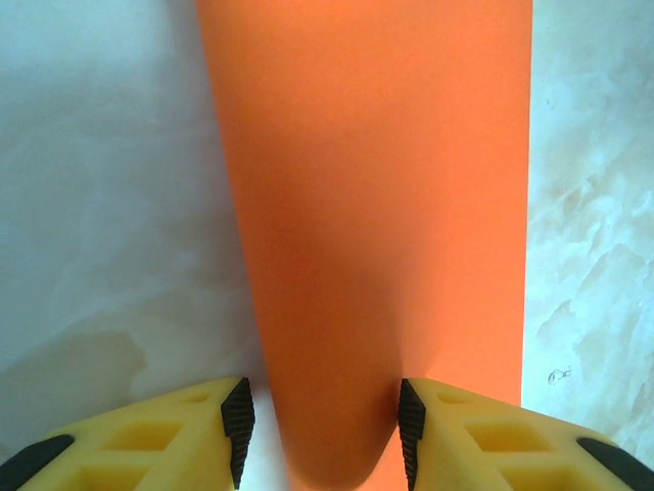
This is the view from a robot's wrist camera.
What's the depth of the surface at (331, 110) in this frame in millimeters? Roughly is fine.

It's 74 mm away.

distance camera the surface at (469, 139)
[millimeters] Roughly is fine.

I'd say 93 mm.

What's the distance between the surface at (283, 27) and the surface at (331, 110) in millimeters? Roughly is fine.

I'd say 16 mm.

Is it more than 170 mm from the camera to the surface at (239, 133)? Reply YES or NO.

NO

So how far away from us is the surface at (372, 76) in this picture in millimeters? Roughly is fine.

About 77 mm.

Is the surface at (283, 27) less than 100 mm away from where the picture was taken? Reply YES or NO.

YES

